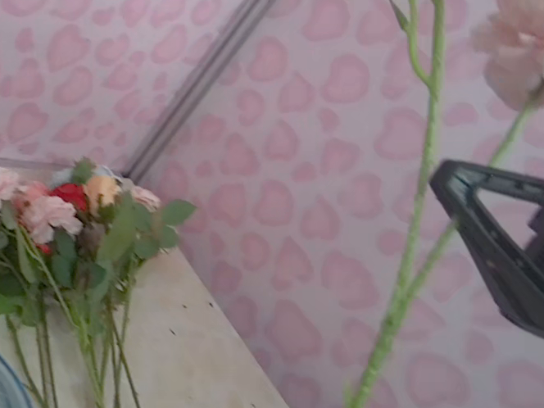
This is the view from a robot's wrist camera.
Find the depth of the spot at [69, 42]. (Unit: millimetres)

About 727 mm.

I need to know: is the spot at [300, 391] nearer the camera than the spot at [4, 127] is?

No.

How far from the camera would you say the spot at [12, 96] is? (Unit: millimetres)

About 717 mm.

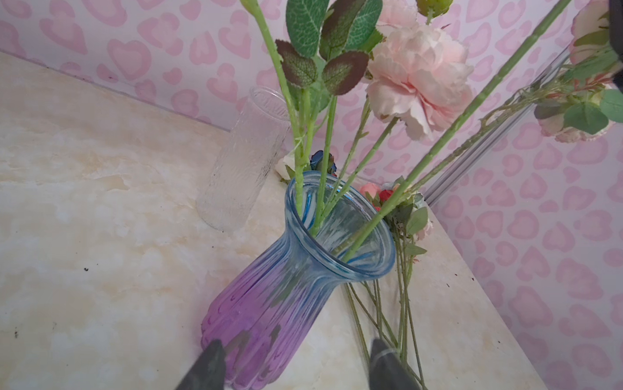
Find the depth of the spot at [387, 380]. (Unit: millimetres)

About 78 mm.

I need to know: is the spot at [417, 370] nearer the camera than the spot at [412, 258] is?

Yes.

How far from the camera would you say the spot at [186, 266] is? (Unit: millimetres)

About 381 mm.

